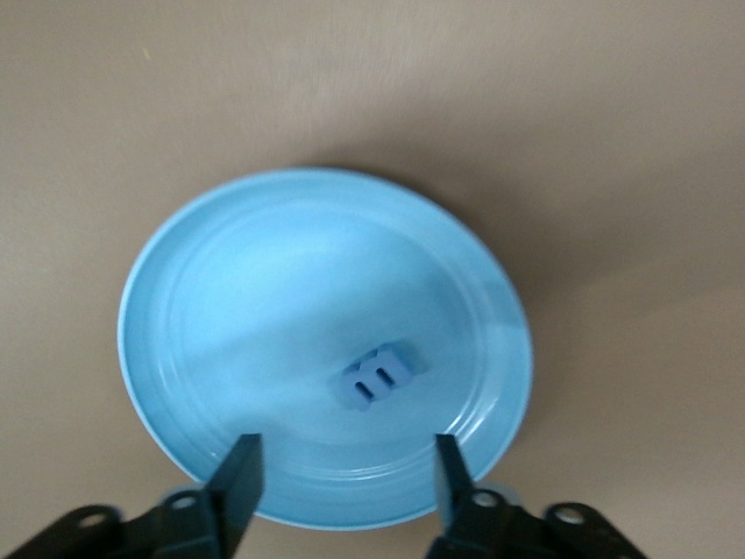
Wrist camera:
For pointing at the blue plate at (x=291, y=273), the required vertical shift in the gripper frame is up.
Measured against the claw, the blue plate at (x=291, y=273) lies left.
